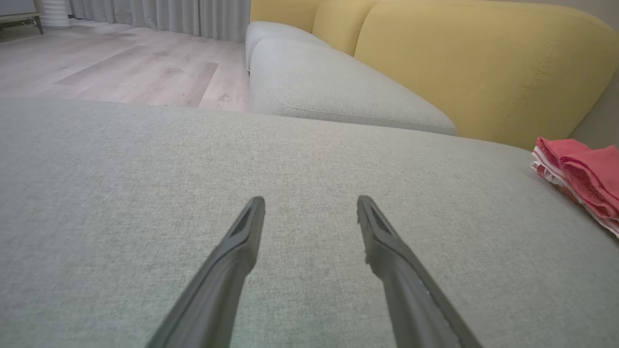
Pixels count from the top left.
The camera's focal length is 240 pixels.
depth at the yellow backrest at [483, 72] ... 65 centimetres
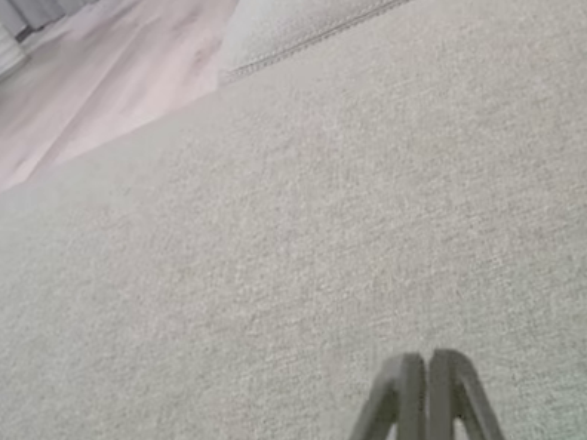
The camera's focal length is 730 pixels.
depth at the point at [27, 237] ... 39 centimetres
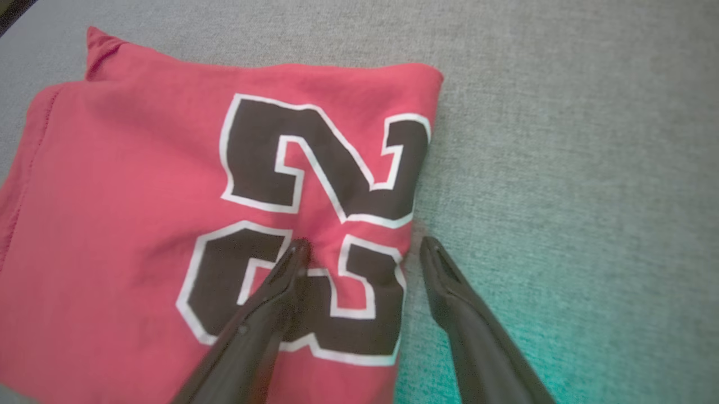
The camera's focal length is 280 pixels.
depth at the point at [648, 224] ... 8 centimetres
